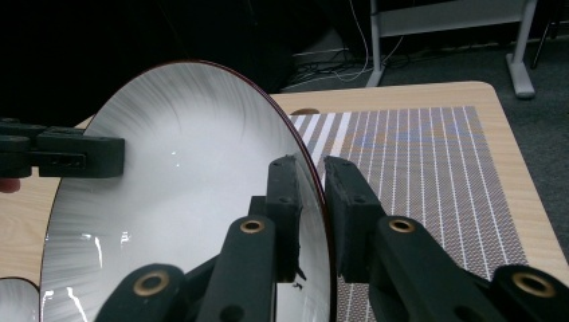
The spot at [312, 219] and the spot at [310, 61]: which one is nearer to the camera? Use a full sentence.
In the comparison between the spot at [312, 219] and the spot at [310, 61], the closer to the camera is the spot at [312, 219].

The spot at [368, 169] and the spot at [188, 77]: which one is nearer to the camera? Use a full sentence.
In the comparison between the spot at [368, 169] and the spot at [188, 77], the closer to the camera is the spot at [188, 77].

The spot at [192, 238] and the spot at [287, 66]: which one is nearer to the camera? Use a full sentence.
In the comparison between the spot at [192, 238] and the spot at [287, 66], the closer to the camera is the spot at [192, 238].

quick q: the spot at [369, 309] under 6 inches from the cam? Yes or no?
No.

how far between the spot at [312, 219] and the spot at [310, 61]
Use a full sentence.
As the crow flies, the spot at [312, 219] to the spot at [310, 61] is 94.4 inches.

